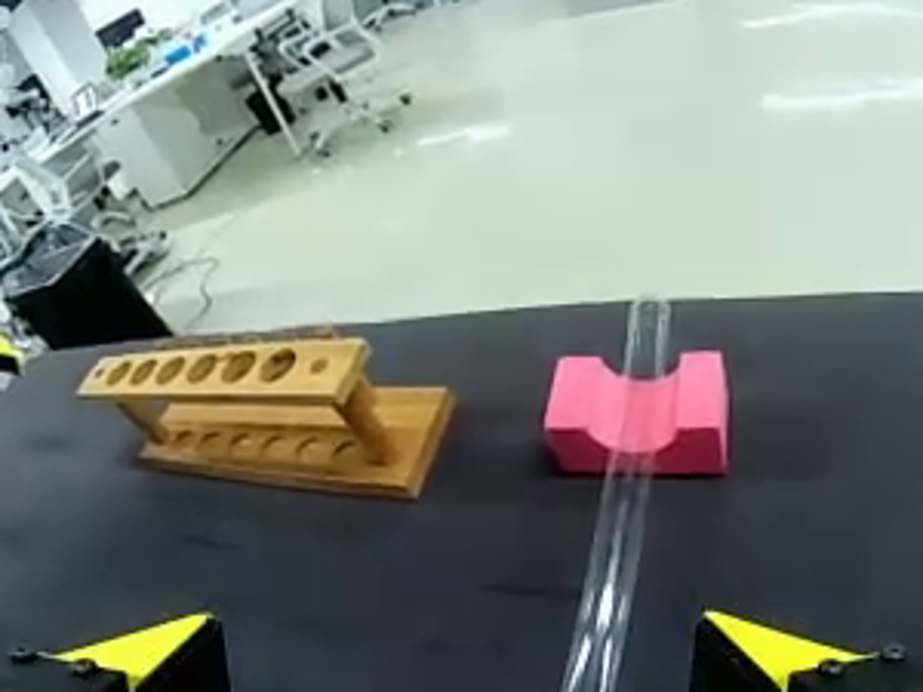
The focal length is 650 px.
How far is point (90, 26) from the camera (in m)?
4.889
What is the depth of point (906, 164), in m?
1.602
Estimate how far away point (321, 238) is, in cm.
240.8
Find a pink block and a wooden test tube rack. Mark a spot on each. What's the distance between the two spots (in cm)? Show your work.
Pink block: pixel (678, 419), depth ≈ 26.5 cm
Wooden test tube rack: pixel (213, 425), depth ≈ 42.0 cm
Offset across the image ≈ 26.5 cm
Depth offset = 42.0 - 26.5 = 15.5 cm
Total distance = √(offset across the image² + depth offset²) = √(26.5² + 15.5²) = 30.7 cm
